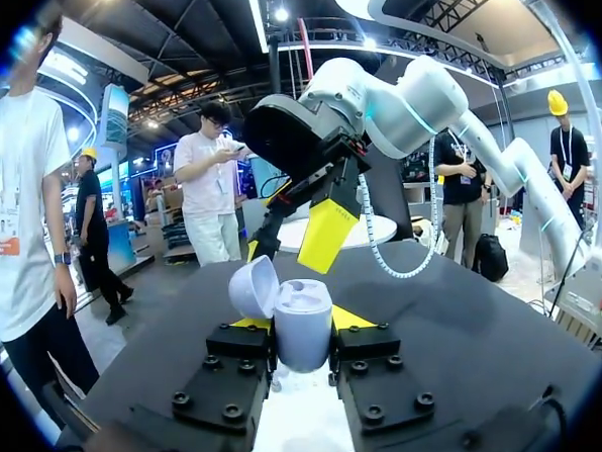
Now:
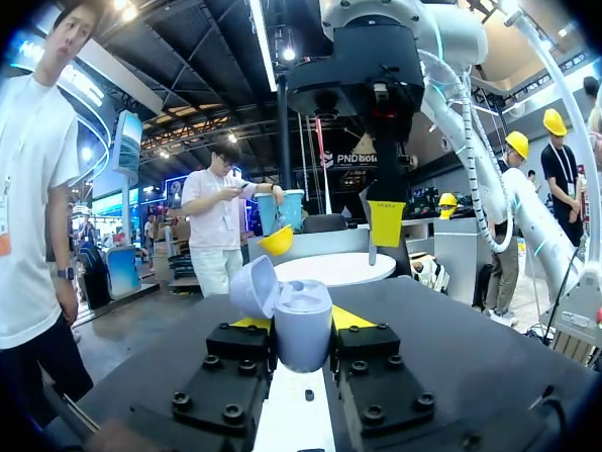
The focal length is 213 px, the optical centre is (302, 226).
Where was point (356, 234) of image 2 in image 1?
hidden
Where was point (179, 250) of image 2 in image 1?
[172, 218]
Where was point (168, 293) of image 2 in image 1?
[163, 264]
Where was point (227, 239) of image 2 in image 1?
[222, 202]
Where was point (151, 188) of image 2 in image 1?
[140, 159]
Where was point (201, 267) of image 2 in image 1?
[196, 234]
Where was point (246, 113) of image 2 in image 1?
[236, 77]
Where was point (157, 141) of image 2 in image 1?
[144, 111]
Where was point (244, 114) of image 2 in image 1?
[234, 78]
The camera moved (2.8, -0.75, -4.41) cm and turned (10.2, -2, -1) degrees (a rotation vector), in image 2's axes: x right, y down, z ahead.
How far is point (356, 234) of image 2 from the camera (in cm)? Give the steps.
In image 1: hidden, so can't triangulate
Estimated depth: about 143.9 cm
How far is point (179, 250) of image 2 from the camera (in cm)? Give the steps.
In image 1: (172, 218)
Lens distortion: too large to triangulate
Estimated depth: about 307.1 cm
